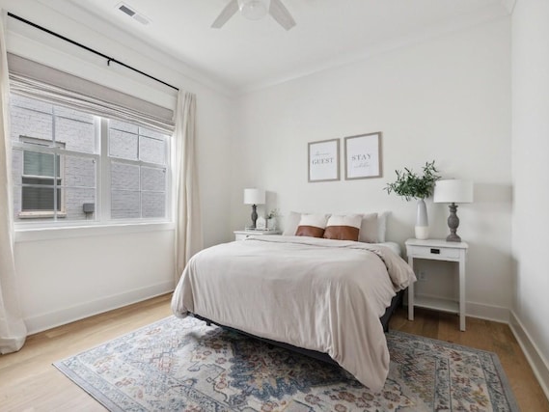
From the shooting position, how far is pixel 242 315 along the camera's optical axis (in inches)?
76.5

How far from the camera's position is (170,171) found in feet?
11.7

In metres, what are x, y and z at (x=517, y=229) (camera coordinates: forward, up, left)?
(2.49, -0.20, -2.08)

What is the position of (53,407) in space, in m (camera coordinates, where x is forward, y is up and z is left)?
(1.43, -1.08, 1.19)

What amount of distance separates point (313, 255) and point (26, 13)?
3.05 m

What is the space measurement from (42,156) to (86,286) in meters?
1.28

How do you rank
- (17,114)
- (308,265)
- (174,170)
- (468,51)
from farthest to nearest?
(174,170) > (468,51) > (17,114) > (308,265)

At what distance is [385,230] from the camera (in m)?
3.18

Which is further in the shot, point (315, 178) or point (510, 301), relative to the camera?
point (315, 178)

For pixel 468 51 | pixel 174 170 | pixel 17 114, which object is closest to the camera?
pixel 17 114

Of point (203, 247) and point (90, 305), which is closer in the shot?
point (90, 305)

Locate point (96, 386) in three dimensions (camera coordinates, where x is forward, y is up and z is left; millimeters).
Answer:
(1610, -1077, 1068)

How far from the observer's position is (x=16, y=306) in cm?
208

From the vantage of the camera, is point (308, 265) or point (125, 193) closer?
point (308, 265)

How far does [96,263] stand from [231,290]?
5.46 feet

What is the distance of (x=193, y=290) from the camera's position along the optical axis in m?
2.23

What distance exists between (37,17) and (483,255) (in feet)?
15.0

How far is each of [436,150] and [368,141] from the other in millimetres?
716

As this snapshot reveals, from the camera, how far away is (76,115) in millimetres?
2667

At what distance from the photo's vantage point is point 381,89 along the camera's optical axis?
330 cm

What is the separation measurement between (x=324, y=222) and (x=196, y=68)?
2651mm

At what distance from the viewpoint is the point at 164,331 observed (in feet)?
7.72

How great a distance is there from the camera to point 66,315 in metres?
2.48
